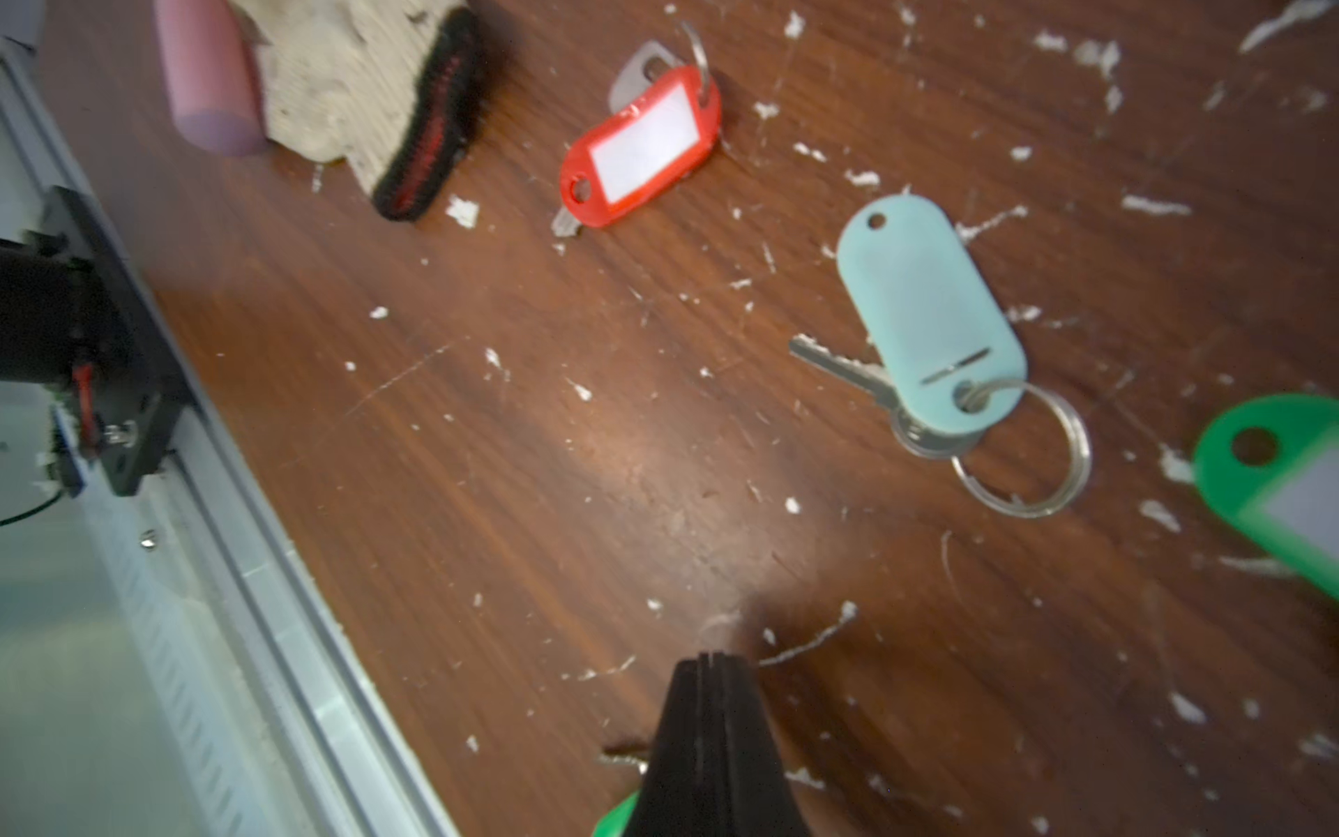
What is the maximum extent of the red tag?
(1) 3 cm
(2) 5 cm
(3) 1 cm
Answer: 2
